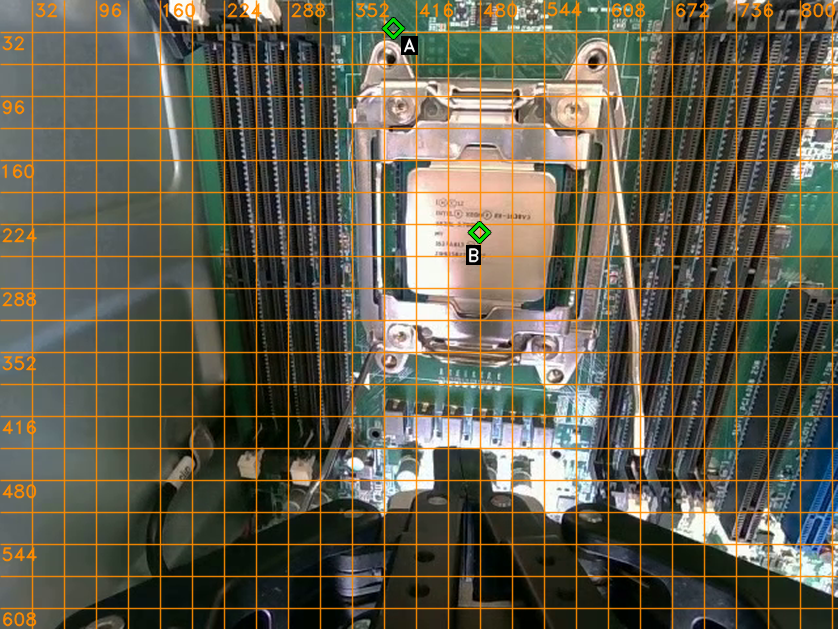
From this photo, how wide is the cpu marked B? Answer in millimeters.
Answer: ~43 millimeters
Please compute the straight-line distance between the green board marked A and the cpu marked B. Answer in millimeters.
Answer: ~62 millimeters
